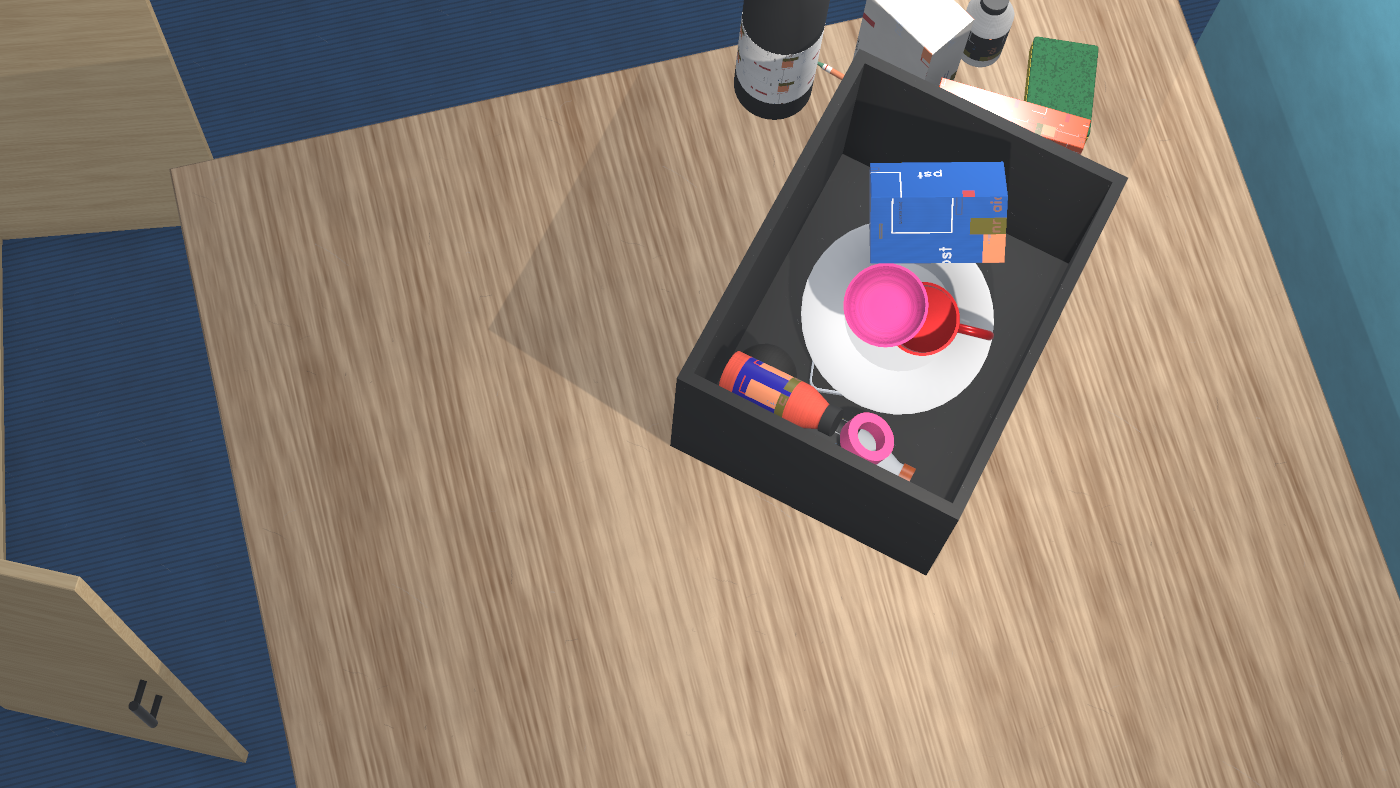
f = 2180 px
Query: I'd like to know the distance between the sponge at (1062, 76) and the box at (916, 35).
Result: The segment joining the sponge at (1062, 76) and the box at (916, 35) has a length of 0.23 m.
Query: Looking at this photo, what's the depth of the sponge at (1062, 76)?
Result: The picture puts the sponge at (1062, 76) at a depth of 2.42 m.
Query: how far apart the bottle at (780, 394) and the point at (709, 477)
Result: The 3D distance between the bottle at (780, 394) and the point at (709, 477) comes to 0.18 m.
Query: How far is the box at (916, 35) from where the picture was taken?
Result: The distance from the camera to the box at (916, 35) is 2.27 m.
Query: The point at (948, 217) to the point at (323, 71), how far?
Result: From the point at (948, 217) to the point at (323, 71) it is 1.35 m.
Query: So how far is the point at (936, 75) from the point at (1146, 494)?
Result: Taking depth into account, the point at (936, 75) and the point at (1146, 494) are 0.50 m apart.
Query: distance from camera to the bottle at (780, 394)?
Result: The distance from the camera to the bottle at (780, 394) is 2.14 m.
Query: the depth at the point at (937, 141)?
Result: The picture puts the point at (937, 141) at a depth of 2.27 m.
